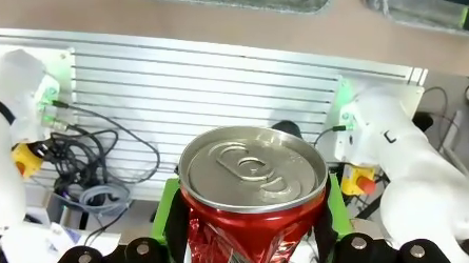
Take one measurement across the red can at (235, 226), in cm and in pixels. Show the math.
Physical size ≈ 4.2 cm
Endpoints: (190, 227), (311, 225)
Size in the image = √((311 - 190)² + (227 - 225)²) = 121 px
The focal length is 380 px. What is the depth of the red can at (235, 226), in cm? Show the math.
Depth = focal length × physical size / size in the image = 380 × 4.2 / 121 = 13.2 cm
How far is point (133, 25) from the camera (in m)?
0.587
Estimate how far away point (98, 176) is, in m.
0.908
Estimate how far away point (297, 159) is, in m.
0.134
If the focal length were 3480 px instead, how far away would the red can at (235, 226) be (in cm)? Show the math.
Depth = focal length × physical size / size in the image = 3480 × 4.2 / 121 = 120.8 cm
